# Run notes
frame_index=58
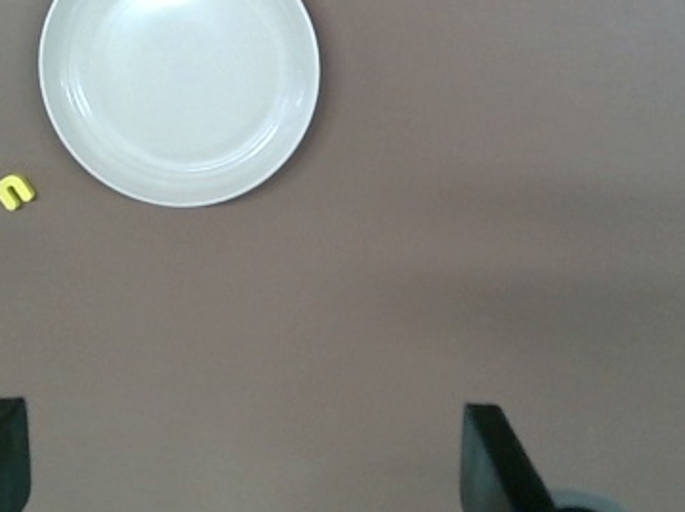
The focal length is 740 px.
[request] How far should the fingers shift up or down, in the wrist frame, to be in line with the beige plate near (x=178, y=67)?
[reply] Up: 7.7 centimetres.
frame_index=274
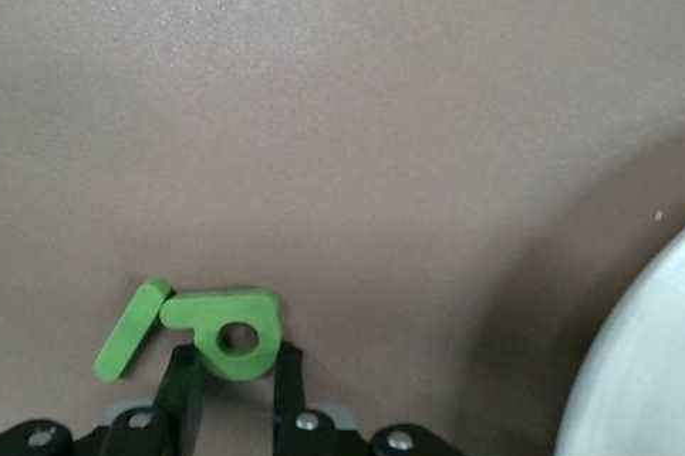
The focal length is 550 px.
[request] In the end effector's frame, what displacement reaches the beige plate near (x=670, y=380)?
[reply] Right: 11.2 centimetres, up: 1.1 centimetres, back: 2.3 centimetres.
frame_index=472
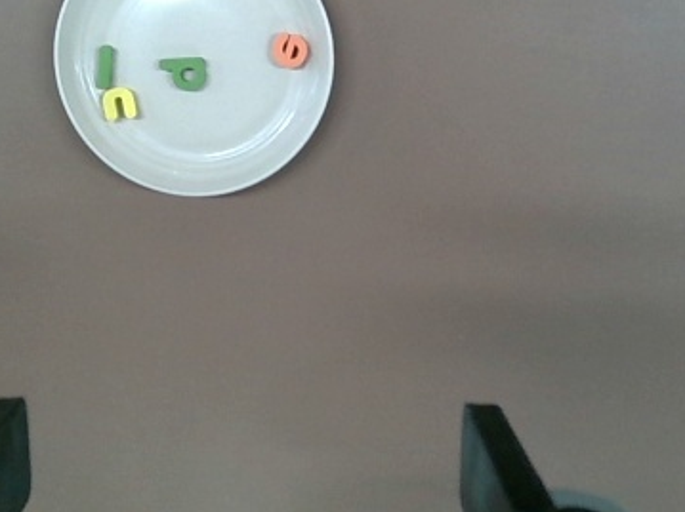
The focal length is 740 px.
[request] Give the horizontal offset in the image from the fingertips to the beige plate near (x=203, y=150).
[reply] Left: 5.8 centimetres.
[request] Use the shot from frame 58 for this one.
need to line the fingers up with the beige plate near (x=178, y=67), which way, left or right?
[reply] Left.
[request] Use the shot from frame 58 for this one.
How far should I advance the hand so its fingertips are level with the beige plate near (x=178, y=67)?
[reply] 39.0 centimetres.
